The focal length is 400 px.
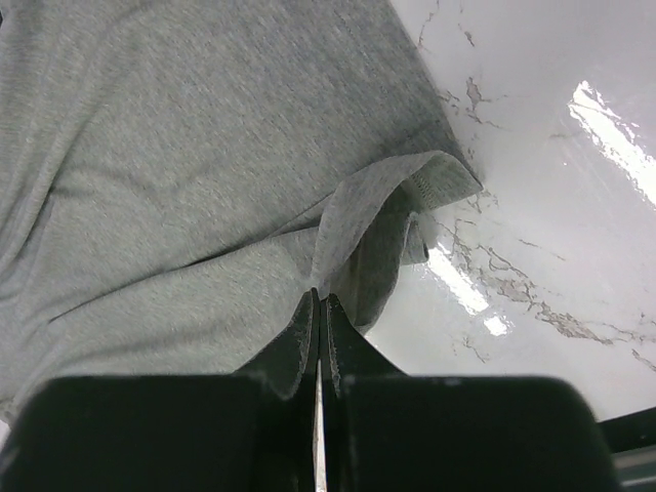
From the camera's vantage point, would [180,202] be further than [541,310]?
Yes

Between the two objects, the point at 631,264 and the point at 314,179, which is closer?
the point at 631,264

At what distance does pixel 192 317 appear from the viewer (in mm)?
315

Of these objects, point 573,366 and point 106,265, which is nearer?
point 573,366

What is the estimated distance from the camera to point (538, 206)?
0.179 meters

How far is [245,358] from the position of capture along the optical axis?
1.015 feet

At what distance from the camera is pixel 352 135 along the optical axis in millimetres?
203

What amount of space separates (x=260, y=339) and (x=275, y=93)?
171 millimetres

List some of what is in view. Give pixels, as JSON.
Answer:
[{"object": "raised cloth", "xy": [369, 220]}]

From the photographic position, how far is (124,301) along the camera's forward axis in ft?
1.130

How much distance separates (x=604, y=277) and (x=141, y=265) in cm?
30.6

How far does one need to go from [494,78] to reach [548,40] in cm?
2.3

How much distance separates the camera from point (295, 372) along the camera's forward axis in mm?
78

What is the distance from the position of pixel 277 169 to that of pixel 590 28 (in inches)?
6.12

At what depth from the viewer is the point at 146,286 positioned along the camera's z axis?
323 millimetres

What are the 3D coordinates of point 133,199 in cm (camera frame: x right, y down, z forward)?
(-14.0, -3.5, 29.0)

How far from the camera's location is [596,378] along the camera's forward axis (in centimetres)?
19.9

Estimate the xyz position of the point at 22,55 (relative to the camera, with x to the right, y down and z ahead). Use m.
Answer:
(-0.216, -0.136, 0.282)
